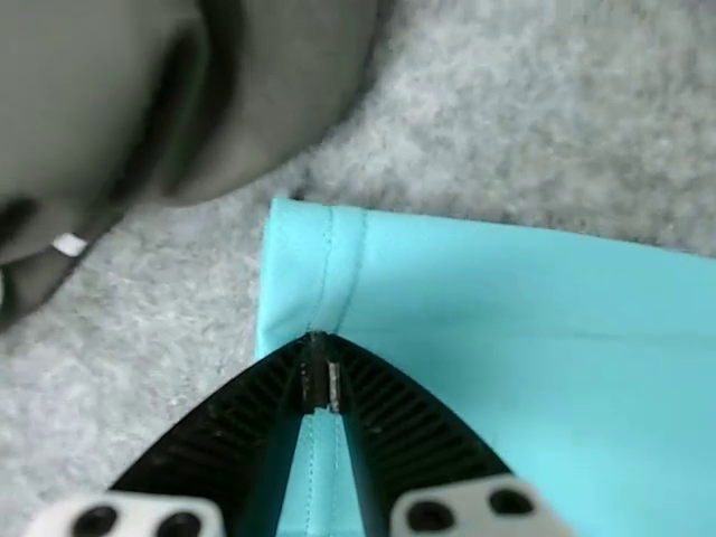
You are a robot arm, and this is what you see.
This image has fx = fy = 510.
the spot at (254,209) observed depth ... 11.0 cm
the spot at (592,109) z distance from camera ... 10.4 cm
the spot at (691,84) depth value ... 10.2 cm
